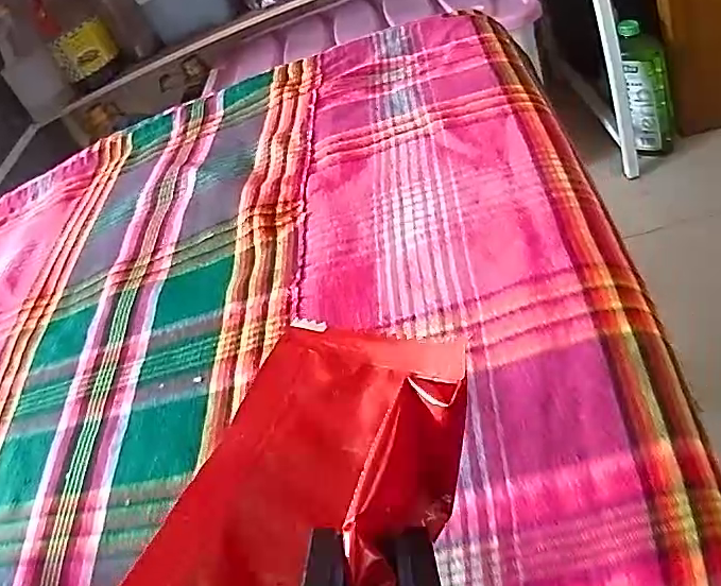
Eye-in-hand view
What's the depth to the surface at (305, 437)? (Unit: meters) 0.136 m
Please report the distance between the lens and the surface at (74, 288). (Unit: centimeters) 32.2 cm
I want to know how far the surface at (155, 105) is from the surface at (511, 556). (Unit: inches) 49.6 in
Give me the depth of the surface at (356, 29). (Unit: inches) 39.7 in
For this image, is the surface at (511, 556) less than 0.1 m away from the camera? Nope
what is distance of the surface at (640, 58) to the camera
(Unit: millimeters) 910 mm
